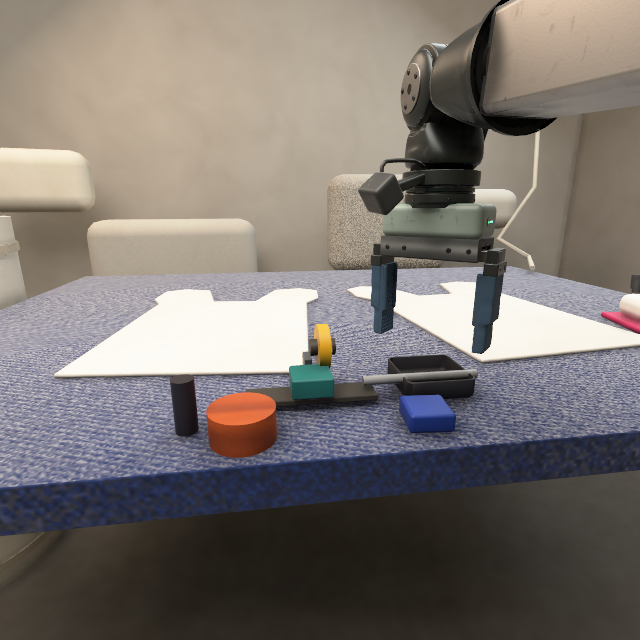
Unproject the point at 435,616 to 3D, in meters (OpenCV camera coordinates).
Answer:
(0.285, 0.731, 0.995)

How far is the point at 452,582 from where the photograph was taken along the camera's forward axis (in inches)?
42.72

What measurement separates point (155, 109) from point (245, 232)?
40.18 inches

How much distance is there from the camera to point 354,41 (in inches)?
97.36

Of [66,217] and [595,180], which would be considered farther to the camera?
[595,180]

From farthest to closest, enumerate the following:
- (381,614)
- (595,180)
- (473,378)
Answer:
(595,180), (381,614), (473,378)

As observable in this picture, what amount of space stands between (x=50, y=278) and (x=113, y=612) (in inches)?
87.58

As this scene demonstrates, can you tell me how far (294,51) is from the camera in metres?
2.441

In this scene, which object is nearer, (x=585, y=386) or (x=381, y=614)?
(x=585, y=386)

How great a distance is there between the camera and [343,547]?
119.7 centimetres

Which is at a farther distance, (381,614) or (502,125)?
(381,614)

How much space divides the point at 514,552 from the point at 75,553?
4.206 ft

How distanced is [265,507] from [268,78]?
2.661 m

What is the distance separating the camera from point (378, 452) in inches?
15.62

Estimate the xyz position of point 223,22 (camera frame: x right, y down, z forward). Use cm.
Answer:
(-56.2, -173.2, 235.0)

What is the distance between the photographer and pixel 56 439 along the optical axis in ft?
1.378

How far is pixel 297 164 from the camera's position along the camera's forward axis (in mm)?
2615

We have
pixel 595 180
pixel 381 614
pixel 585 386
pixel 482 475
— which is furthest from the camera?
pixel 595 180

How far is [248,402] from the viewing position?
0.424 meters

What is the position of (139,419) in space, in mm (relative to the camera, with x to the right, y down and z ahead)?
(-205, 113, 459)

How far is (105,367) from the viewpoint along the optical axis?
58.8 cm

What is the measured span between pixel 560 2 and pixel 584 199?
3.205 meters

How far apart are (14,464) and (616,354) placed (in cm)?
82.4
